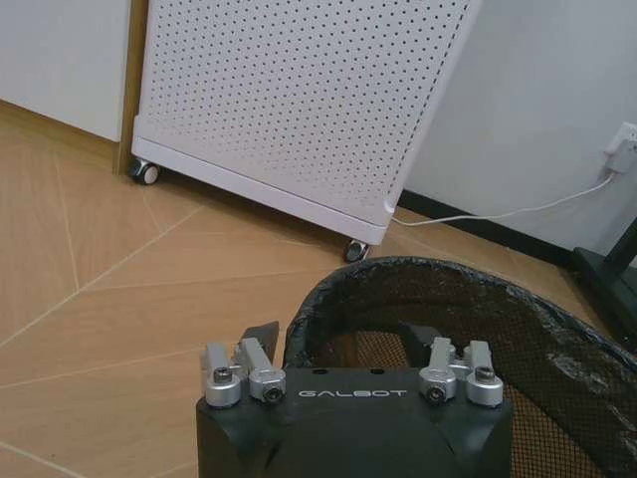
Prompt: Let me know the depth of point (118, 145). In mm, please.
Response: Roughly 813 millimetres.

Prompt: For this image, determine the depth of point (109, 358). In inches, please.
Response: About 17.7 inches from the camera.

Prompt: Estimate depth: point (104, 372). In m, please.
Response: It's about 0.431 metres away.

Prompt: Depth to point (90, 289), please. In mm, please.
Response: Estimated at 532 millimetres.

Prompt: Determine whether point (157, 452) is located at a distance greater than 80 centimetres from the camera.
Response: No

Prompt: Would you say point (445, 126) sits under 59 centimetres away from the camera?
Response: No

